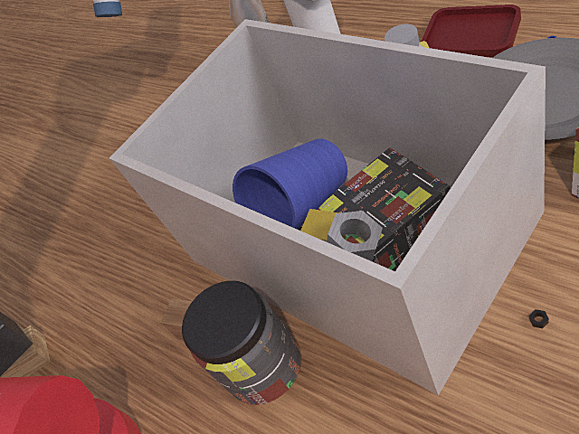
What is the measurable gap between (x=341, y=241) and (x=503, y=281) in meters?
0.162

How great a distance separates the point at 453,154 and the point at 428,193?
2.20 inches

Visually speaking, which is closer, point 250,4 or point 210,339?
point 210,339

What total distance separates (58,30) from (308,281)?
93.4 cm

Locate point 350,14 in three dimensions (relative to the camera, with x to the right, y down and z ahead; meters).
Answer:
(0.088, -0.294, 0.825)

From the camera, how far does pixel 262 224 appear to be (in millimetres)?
398

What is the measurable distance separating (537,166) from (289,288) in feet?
0.746

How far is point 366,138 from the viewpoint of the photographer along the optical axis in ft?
1.949

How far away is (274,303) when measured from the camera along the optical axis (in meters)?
0.553

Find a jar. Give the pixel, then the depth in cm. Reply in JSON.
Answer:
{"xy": [242, 342], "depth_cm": 43.0}

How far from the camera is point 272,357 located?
459 millimetres

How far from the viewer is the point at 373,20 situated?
797 millimetres

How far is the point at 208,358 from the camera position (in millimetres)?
433

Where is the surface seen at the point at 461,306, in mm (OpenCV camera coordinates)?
(130, 67, 429)

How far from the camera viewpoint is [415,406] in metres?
0.458

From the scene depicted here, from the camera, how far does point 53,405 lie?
0.420 meters

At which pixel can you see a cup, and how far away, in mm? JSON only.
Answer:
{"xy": [298, 178], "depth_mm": 487}

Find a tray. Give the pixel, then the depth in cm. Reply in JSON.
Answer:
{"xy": [474, 29], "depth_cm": 71.0}

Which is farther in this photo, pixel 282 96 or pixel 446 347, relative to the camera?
pixel 282 96

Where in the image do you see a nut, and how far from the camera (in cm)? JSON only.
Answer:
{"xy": [538, 314], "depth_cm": 46.6}

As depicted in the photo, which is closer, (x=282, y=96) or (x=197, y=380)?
(x=197, y=380)
